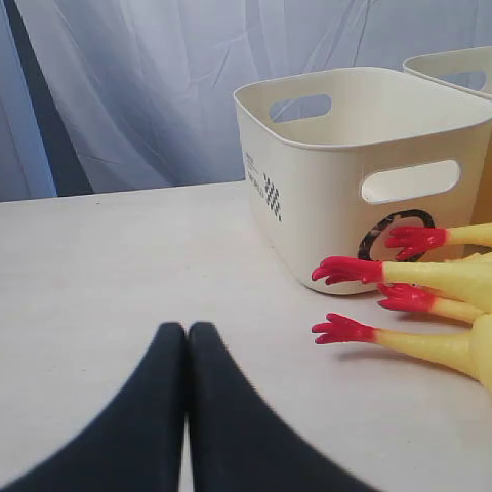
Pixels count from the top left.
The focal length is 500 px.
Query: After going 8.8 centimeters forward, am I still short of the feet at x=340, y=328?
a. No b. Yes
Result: b
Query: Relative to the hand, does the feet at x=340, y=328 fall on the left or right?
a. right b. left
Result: a
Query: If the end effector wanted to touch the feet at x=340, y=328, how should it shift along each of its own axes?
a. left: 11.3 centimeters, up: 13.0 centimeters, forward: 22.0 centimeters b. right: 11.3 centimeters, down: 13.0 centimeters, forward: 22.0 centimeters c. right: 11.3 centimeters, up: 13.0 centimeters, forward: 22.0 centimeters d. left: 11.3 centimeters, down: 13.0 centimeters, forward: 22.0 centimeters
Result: b
